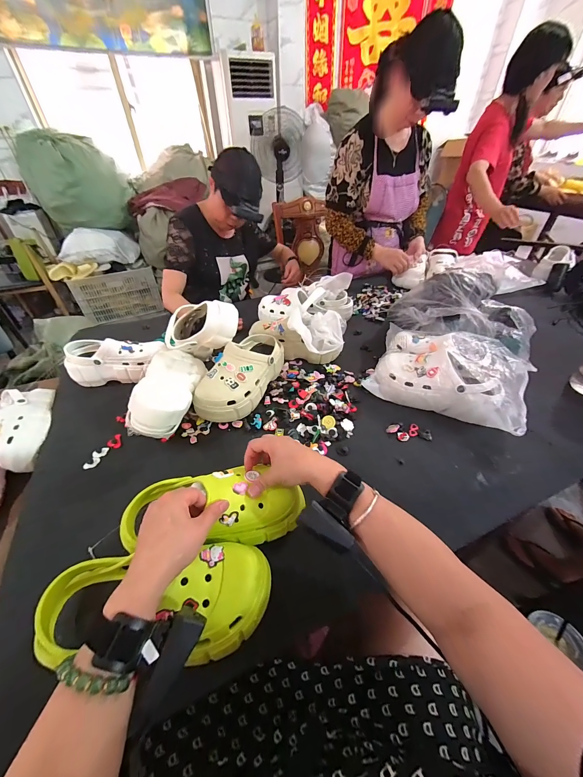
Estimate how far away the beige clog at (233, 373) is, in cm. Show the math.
Edges: (270, 335), (209, 421)
Real span ≈ 24.4 cm
Span in the image = sqrt((270 - 209)^2 + (421 - 335)^2) = 105 px
Focal length ≈ 280 px
Depth = focal length * real span / span in the image = 280 * 24.4 / 105 = 65.1 cm
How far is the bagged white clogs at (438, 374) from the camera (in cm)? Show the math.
Edges: (362, 382), (526, 425)
Real span ≈ 40.3 cm
Span in the image = sqrt((526 - 362)^2 + (425 - 382)^2) = 170 px
Depth = focal length * real span / span in the image = 280 * 40.3 / 170 = 66.4 cm
